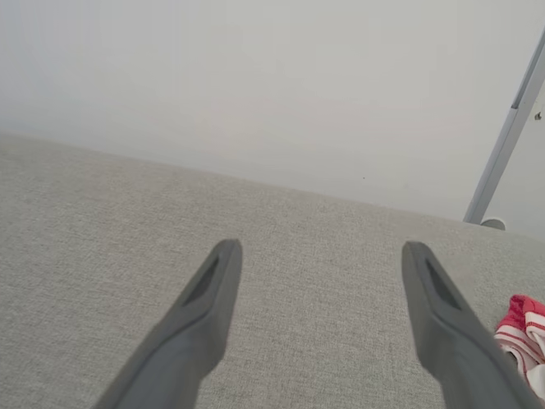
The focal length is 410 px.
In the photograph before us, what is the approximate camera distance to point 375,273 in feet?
1.031

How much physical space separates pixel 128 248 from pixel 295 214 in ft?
0.472

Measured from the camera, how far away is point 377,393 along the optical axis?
23.0 cm

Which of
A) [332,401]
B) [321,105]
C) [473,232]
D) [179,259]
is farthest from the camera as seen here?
[321,105]

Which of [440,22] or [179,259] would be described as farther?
[440,22]

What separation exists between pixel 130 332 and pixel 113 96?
0.421m

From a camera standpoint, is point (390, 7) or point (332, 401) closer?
point (332, 401)

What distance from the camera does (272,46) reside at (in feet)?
1.678

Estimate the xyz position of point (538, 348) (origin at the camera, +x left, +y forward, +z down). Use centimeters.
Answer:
(-17.7, 25.8, 9.7)

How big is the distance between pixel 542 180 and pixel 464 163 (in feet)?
0.512

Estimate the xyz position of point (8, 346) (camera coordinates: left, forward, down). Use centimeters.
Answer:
(13.9, 23.2, 7.5)

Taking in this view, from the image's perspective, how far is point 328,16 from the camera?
483mm

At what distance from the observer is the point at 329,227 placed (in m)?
0.365

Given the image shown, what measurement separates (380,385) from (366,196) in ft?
1.280

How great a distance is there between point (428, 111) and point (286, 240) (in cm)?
31.5

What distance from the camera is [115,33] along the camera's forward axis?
20.93 inches

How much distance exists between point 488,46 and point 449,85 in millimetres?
65

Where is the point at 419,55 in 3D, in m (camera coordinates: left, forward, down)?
(-0.186, 0.491, -0.189)

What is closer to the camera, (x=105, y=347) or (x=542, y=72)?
(x=105, y=347)

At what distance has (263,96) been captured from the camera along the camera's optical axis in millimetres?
546

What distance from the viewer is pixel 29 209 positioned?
333 millimetres

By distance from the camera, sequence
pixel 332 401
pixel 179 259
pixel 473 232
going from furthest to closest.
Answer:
1. pixel 473 232
2. pixel 179 259
3. pixel 332 401

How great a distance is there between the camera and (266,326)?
25.8 cm
